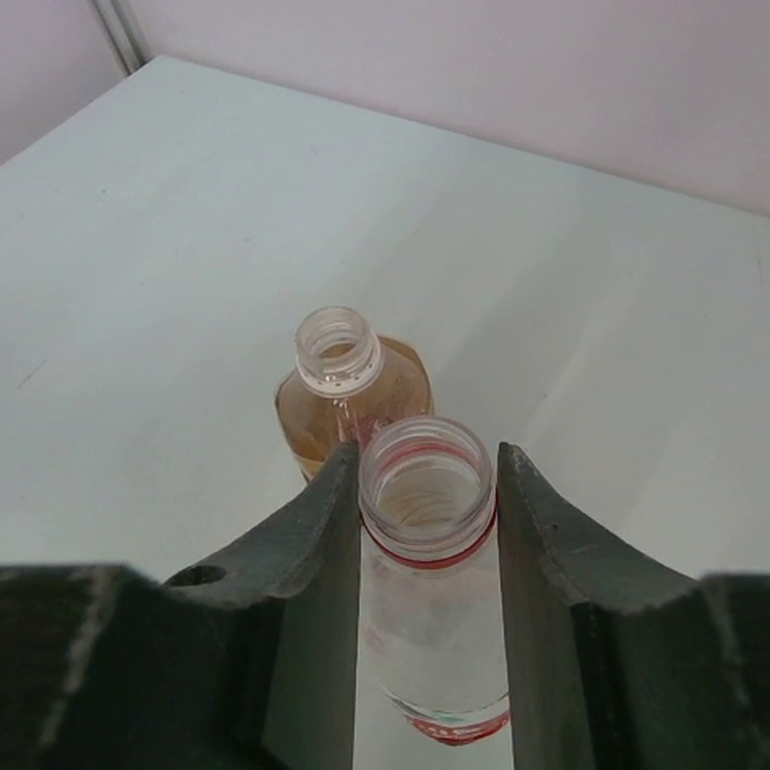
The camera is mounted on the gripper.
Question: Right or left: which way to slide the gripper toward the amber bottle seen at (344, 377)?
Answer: Left.

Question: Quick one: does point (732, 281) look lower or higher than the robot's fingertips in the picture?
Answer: Higher.

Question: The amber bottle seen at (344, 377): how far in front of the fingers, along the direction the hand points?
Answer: 6.2 cm.

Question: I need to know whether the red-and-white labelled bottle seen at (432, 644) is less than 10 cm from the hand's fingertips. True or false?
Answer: True.

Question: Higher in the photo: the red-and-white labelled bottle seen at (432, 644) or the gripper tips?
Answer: The gripper tips.

